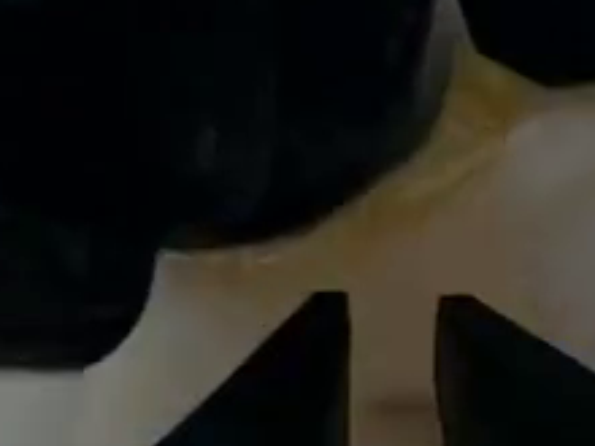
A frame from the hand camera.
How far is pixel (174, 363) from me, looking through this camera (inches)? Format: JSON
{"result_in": 10.8}
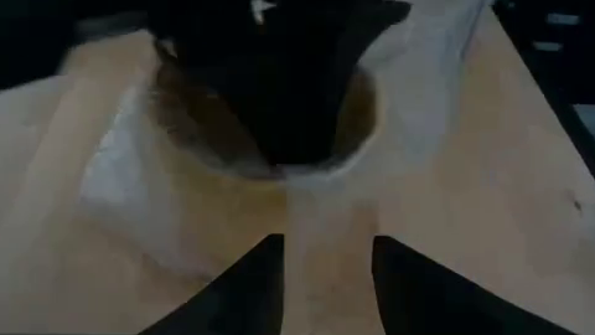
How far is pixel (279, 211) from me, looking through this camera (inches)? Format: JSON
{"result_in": 9.4}
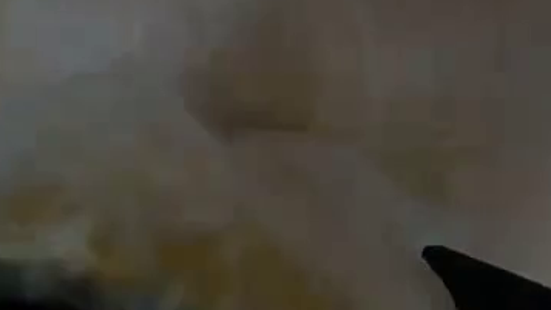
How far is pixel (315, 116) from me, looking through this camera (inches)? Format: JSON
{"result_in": 4.7}
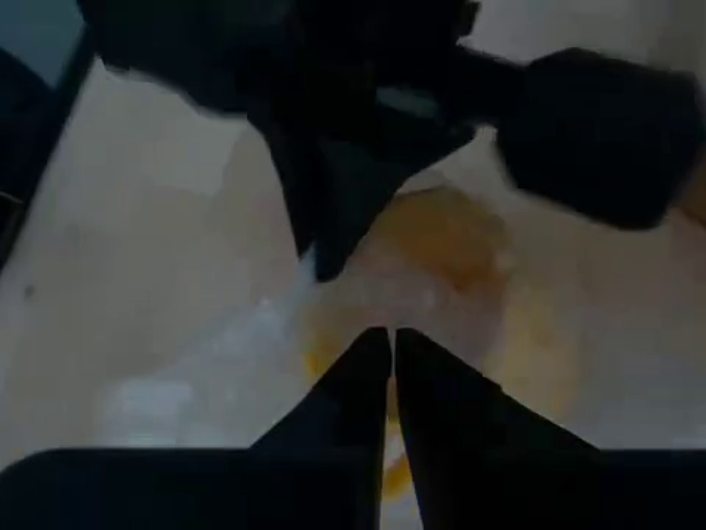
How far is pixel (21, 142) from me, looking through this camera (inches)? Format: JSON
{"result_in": 11.5}
